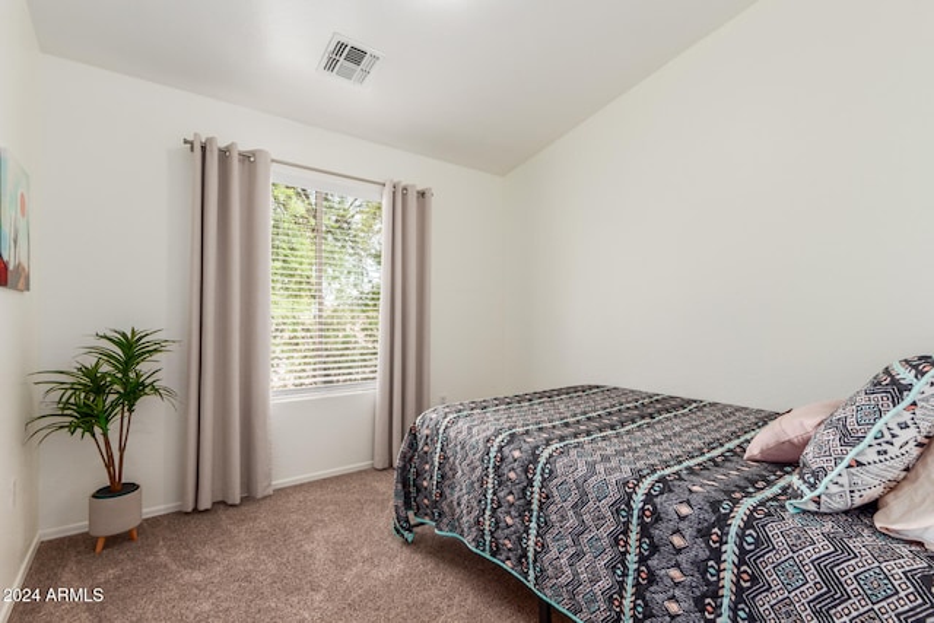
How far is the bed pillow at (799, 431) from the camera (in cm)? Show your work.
Opposite edges: (744, 458), (843, 402)
True span ≈ 36.9 cm
Apparent span = √((843 − 744)² + (458 − 402)²) = 114 px
Focal length ≈ 420 px
Distance = focal length × true span / apparent span = 420 × 36.9 / 114 = 135.9 cm
